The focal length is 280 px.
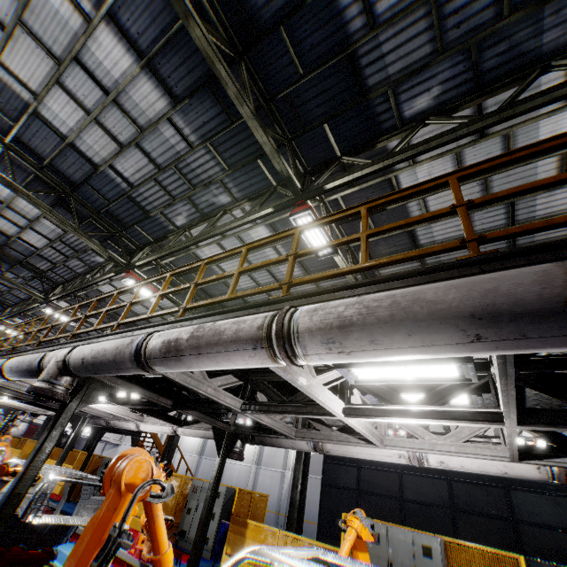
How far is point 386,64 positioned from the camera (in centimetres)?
541

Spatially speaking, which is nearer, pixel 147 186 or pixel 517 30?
pixel 517 30

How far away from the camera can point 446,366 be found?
3279 millimetres

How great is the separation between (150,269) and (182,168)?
606 cm

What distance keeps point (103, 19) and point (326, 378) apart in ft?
26.3

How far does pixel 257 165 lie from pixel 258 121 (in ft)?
6.30

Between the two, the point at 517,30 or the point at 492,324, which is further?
the point at 517,30

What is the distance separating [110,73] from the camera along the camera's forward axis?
6.43 meters

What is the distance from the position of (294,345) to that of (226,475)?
108ft

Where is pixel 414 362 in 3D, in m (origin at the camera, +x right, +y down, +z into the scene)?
(1.54, 0.93, 3.34)

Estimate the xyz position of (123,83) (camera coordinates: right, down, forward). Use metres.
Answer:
(-3.66, -4.57, 6.49)

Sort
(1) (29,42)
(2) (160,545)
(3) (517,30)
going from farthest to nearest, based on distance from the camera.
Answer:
1. (1) (29,42)
2. (3) (517,30)
3. (2) (160,545)

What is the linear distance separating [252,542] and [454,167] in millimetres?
12144

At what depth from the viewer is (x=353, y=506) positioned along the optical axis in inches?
530

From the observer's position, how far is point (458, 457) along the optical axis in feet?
16.0

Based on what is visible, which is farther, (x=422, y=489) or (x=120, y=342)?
(x=422, y=489)

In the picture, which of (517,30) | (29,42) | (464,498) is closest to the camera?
(517,30)

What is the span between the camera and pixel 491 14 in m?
4.66

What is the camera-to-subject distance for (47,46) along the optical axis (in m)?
6.23

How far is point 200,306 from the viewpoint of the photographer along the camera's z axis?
173 inches

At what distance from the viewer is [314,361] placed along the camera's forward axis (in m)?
2.25

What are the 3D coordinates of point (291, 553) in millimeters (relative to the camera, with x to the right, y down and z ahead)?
(100, 3191, 3354)

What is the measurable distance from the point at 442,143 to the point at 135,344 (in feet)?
19.9
